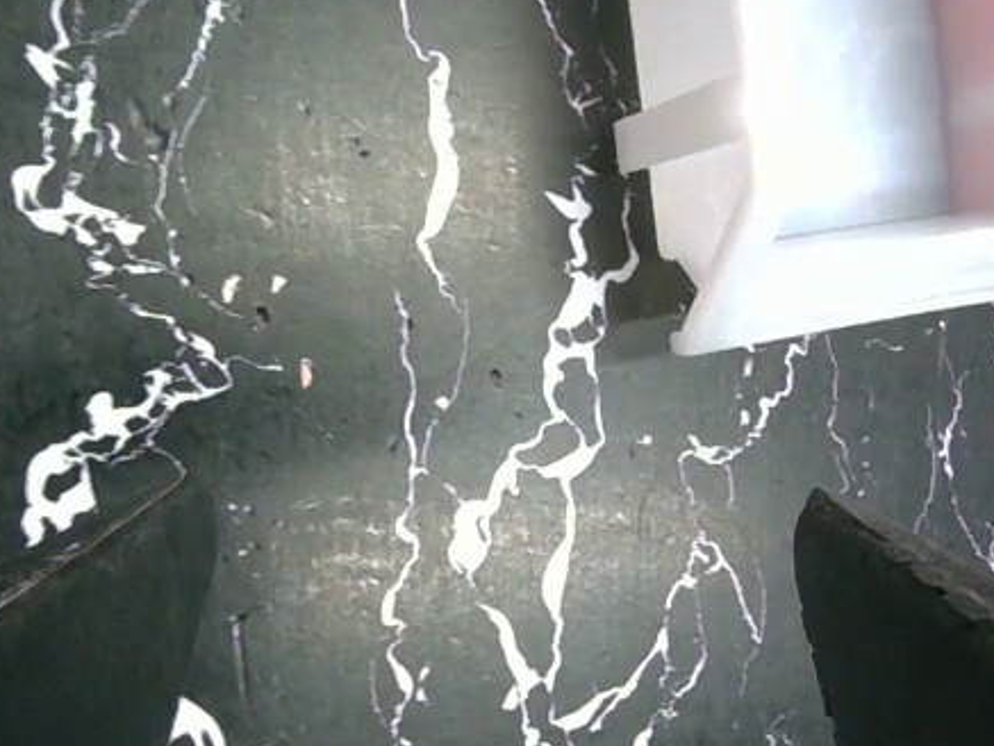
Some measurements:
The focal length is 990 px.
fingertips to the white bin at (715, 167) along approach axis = 0.100 m.
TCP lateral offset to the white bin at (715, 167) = 0.049 m to the right.
